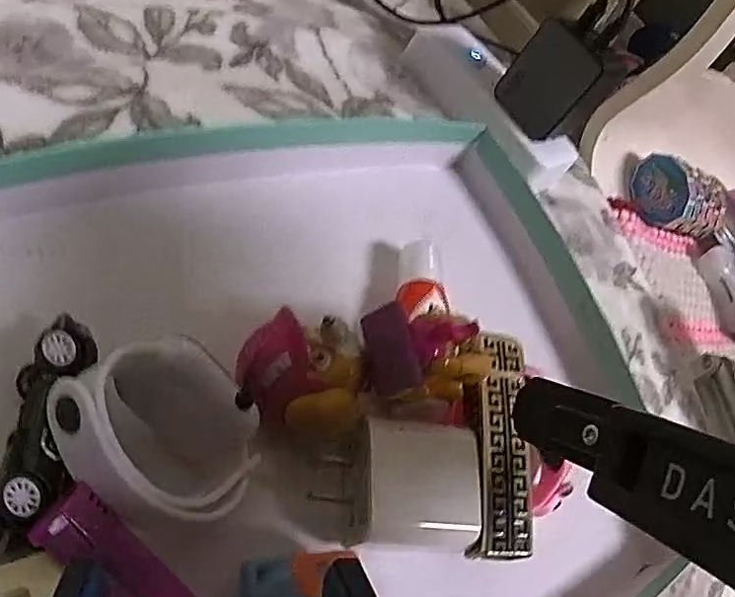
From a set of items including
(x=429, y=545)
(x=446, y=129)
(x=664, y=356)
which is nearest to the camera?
(x=429, y=545)

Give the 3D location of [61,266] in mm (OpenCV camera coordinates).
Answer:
(-109, -15, 200)

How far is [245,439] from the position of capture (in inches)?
6.68

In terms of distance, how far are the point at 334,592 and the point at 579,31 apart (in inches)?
11.76

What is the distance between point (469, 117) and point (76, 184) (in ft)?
0.748

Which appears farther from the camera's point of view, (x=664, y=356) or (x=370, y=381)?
(x=664, y=356)

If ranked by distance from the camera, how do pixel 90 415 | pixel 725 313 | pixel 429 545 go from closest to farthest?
pixel 90 415 → pixel 429 545 → pixel 725 313

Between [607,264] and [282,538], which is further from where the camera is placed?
[607,264]

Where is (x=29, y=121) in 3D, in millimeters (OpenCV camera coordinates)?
(-141, -85, 230)

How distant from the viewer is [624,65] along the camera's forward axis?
11.81 inches

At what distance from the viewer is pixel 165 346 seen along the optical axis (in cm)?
15.7

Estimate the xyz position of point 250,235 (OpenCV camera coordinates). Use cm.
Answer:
(-4.6, -2.6, 24.2)

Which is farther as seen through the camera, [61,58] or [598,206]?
[598,206]

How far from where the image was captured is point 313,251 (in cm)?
25.2

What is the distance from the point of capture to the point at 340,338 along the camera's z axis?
0.624 feet

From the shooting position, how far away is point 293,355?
0.178 metres

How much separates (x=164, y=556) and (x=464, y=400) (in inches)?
4.61

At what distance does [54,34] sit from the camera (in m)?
0.266

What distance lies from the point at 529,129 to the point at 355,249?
141mm

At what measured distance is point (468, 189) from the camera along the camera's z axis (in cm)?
32.1

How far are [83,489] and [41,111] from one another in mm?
185

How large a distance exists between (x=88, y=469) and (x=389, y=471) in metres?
0.091

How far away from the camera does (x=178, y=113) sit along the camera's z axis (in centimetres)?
26.6
